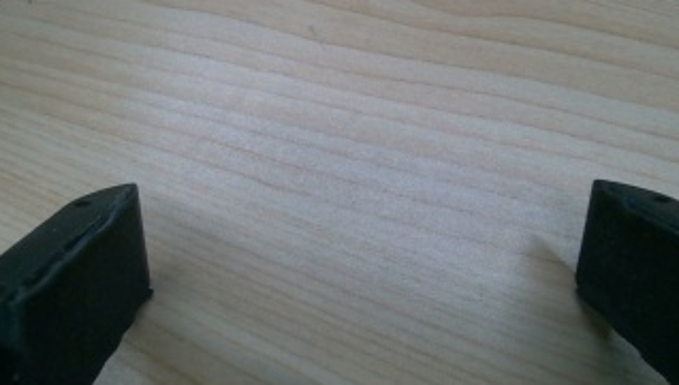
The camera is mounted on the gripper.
Quick sanity check: pixel (677, 174) more than 0.06 metres out from the camera?
A) No
B) Yes

B)

For this image, is pixel (163, 244) less than 0.07 metres away from the camera?
A) Yes
B) No

B)

Could you work out the distance between pixel (558, 276) and pixel (223, 266)?
A) 0.07 metres
B) 0.03 metres

A)

I'd like to know the distance between pixel (677, 174) and pixel (114, 43).
A) 0.04 metres
B) 0.07 metres
C) 0.15 metres

C)

So which is further, pixel (449, 368) or pixel (660, 155)?
A) pixel (660, 155)
B) pixel (449, 368)

A)

What distance is pixel (223, 266) from the camera at?
A) 0.06 metres
B) 0.03 metres
C) 0.10 metres

C)

